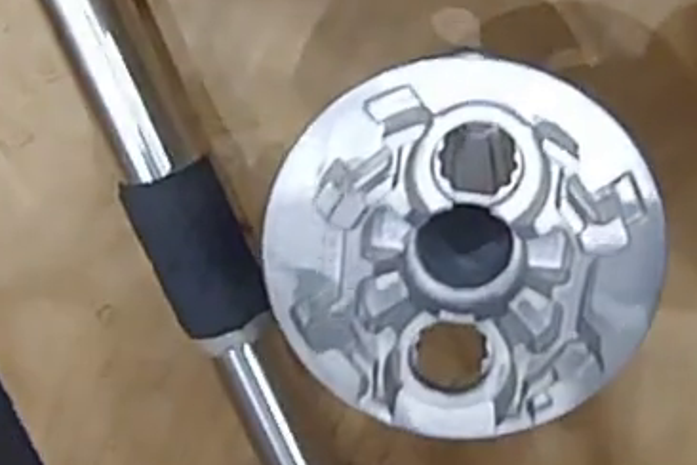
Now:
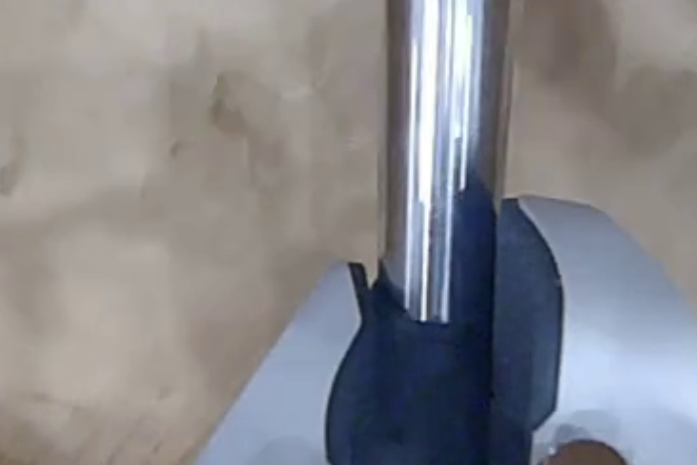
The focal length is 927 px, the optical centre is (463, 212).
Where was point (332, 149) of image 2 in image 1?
[43, 91]
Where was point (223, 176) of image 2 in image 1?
out of view
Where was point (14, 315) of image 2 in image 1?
out of view
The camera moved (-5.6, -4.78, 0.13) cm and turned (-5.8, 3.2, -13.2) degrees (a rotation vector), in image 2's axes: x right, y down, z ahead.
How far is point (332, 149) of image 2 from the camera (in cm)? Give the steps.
In image 1: (43, 91)
Lens distortion: small
With the camera's turn undone = (43, 91) rotated by (5.8, -3.2, 13.2) degrees = (20, -114)
Shift in x = 20 − 332 = -312 px
Pixels from centre = 20 − 463 = -443 px
Depth = (focal length × move right − pixels from centre × move ahead) ÷ shift = (927 × (-5.6) − (-443) × 0.13) ÷ (-312) = (-5191.2 − (-57.59)) ÷ (-312) = -5133.61 ÷ (-312) = 16.5 cm
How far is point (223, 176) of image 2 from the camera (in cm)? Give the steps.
In image 1: out of view, so can't triangulate
Depth ≈ 16.8 cm
